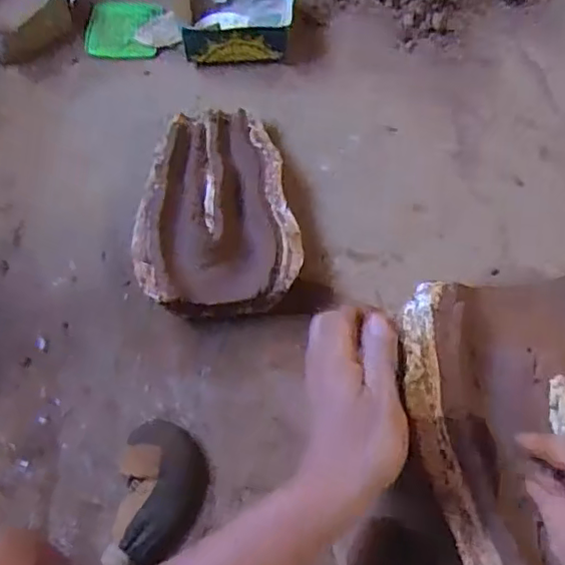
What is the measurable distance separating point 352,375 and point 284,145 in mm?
613

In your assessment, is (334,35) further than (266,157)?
Yes

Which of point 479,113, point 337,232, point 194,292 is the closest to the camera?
point 194,292

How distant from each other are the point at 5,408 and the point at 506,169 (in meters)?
0.821

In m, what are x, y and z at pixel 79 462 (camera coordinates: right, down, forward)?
(-0.263, 0.233, 0.732)

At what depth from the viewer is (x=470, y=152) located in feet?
3.013

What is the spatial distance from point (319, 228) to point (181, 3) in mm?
527

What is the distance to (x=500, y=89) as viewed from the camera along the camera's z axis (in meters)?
0.980

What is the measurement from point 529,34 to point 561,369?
0.794 m

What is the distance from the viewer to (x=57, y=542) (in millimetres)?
696

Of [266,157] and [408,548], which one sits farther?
[266,157]

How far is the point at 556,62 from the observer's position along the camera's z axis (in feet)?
3.284

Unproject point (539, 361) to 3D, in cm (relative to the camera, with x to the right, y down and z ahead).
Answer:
(19.6, 6.0, 43.9)

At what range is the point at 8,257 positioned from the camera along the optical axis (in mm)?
862

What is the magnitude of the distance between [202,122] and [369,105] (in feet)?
0.918

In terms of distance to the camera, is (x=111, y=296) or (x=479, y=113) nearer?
(x=111, y=296)

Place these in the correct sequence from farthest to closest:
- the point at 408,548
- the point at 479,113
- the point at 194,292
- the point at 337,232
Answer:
the point at 479,113
the point at 337,232
the point at 194,292
the point at 408,548

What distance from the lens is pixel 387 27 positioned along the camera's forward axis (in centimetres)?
102.4

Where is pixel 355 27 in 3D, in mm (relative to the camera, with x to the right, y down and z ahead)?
(129, -452, 1030)

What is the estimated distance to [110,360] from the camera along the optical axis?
30.96 inches

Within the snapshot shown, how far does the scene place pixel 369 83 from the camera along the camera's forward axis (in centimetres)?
98.6

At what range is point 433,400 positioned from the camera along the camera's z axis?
1.338 feet

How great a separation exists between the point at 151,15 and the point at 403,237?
23.73 inches
